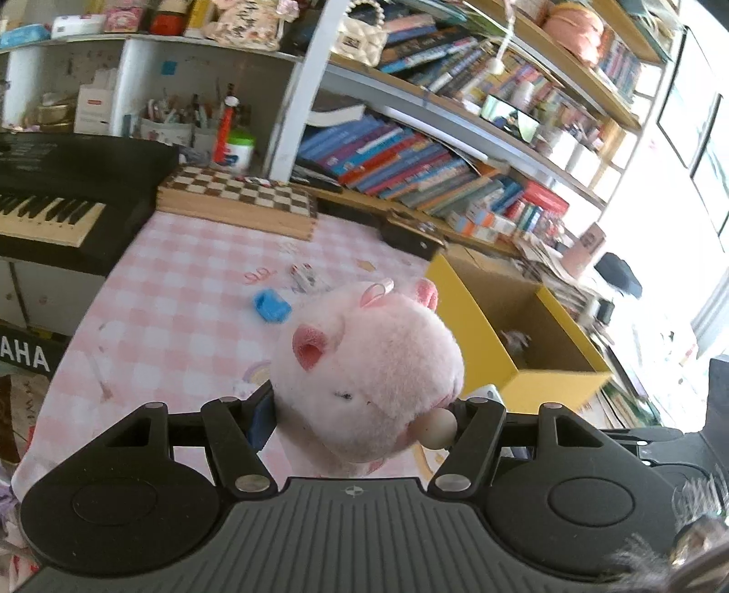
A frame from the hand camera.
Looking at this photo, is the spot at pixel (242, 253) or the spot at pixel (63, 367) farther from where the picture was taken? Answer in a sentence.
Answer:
Of the spot at pixel (242, 253) and the spot at pixel (63, 367), the one sitting further away is the spot at pixel (242, 253).
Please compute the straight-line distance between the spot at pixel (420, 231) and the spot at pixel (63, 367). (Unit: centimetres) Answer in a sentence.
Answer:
The real-world distance between the spot at pixel (420, 231) and the spot at pixel (63, 367) is approximately 64.4 cm.
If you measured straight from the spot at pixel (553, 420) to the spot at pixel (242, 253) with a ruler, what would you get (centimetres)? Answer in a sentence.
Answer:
The distance separating the spot at pixel (553, 420) and the spot at pixel (242, 253) is roughly 47.8 cm.
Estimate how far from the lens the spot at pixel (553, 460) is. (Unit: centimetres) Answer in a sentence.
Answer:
Along the camera's viewing axis, the spot at pixel (553, 460) is 6.1 cm out.
